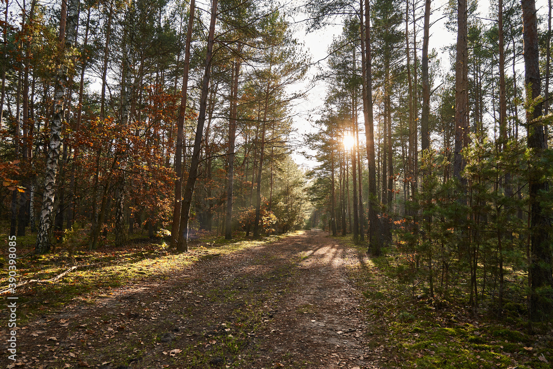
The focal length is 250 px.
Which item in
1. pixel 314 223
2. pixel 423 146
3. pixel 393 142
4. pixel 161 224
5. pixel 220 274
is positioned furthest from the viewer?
pixel 314 223

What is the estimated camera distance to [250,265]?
9.66 meters

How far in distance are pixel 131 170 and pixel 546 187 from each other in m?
11.6

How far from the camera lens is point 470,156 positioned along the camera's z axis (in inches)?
169

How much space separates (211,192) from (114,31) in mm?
16327

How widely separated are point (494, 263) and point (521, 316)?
0.98 meters

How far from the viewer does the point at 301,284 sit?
23.7 ft

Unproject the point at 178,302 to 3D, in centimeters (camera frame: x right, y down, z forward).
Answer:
(-216, 260, 539)

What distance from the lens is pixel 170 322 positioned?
445cm

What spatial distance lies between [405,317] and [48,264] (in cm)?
914

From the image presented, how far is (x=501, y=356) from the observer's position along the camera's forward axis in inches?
123

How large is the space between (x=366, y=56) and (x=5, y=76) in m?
20.5

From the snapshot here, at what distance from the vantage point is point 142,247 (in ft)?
36.4

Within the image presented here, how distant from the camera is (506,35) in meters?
14.8

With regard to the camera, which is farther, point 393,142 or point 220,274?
point 393,142

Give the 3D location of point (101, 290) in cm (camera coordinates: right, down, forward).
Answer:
(-393, 237, 551)

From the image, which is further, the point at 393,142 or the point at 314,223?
the point at 314,223

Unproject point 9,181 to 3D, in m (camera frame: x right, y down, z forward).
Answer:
(-3.26, -0.04, 2.99)

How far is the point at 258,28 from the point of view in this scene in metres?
12.2

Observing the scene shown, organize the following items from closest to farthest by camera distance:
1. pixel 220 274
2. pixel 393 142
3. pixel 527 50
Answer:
pixel 527 50 → pixel 220 274 → pixel 393 142

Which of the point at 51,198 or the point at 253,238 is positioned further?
the point at 253,238

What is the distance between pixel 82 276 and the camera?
6.09 metres

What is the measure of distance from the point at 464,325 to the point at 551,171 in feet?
8.74
